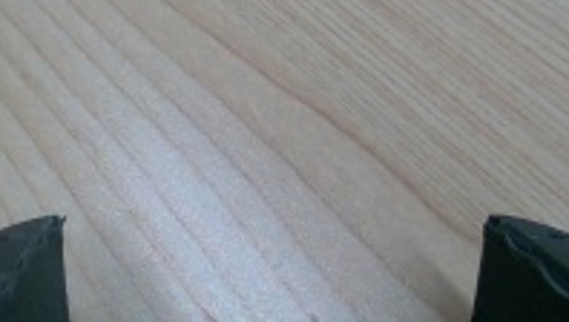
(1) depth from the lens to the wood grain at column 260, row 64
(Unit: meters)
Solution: 0.139 m
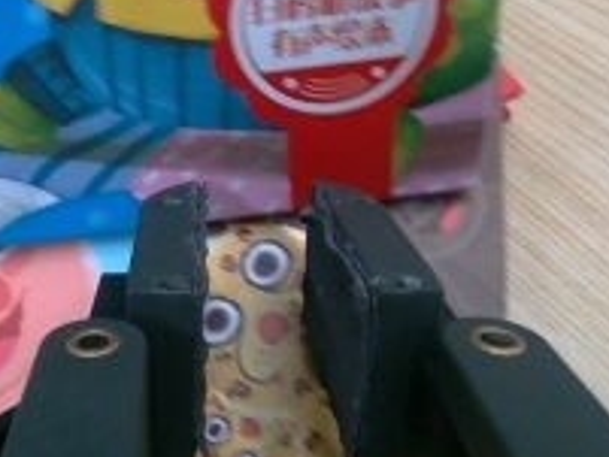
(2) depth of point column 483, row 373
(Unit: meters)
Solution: 0.067 m
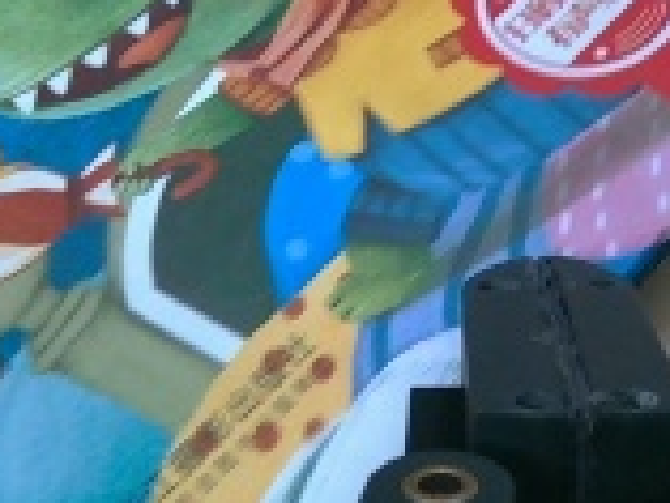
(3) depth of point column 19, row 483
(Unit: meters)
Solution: 0.110 m
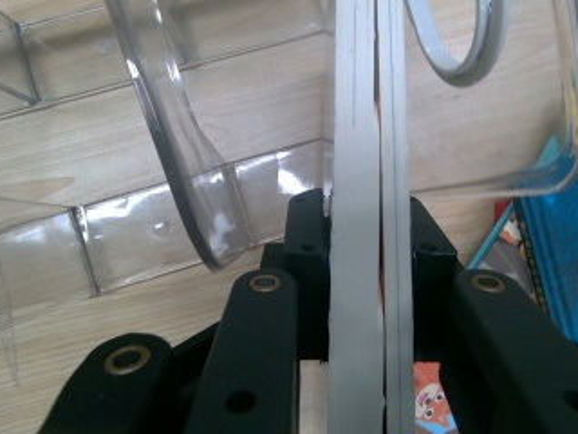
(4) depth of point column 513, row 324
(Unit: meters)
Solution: 0.062 m
